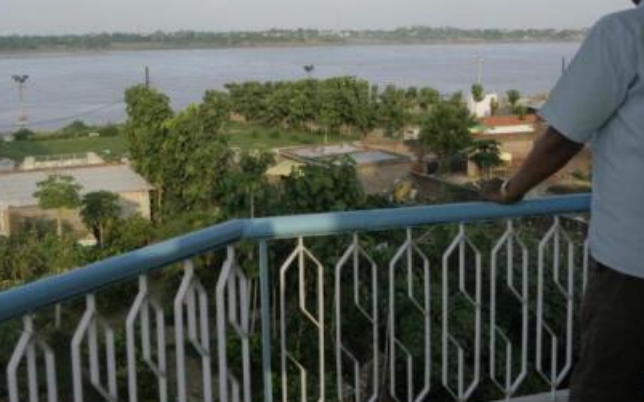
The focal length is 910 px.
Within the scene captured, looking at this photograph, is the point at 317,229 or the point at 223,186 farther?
the point at 223,186

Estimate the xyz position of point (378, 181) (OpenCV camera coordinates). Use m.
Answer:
(1.88, -0.64, 30.09)

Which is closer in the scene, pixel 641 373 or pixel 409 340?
pixel 641 373

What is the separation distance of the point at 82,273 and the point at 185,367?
490 millimetres

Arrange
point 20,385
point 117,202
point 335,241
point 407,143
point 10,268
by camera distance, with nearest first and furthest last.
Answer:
point 20,385
point 335,241
point 10,268
point 117,202
point 407,143

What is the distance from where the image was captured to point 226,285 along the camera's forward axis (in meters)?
2.09

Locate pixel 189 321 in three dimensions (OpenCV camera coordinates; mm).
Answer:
(-295, 268, 2020)

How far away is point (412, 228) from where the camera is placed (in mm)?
2344

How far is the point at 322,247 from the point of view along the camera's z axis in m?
4.53

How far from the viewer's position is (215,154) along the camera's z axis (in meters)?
24.6

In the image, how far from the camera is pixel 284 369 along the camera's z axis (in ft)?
7.58

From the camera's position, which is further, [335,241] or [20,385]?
[335,241]

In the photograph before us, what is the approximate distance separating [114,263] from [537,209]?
114cm

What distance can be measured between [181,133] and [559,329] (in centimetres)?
1876

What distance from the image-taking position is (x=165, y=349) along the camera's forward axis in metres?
2.02

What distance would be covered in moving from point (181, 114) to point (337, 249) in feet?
71.9

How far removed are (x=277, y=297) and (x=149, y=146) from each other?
910 inches

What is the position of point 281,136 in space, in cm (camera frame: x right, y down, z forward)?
(-245, -384, 5406)

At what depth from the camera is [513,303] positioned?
24.1 ft

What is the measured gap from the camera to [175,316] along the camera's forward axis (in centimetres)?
204

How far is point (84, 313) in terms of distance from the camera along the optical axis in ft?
5.54

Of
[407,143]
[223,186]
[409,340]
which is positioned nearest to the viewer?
[409,340]

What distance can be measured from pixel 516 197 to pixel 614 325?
38cm
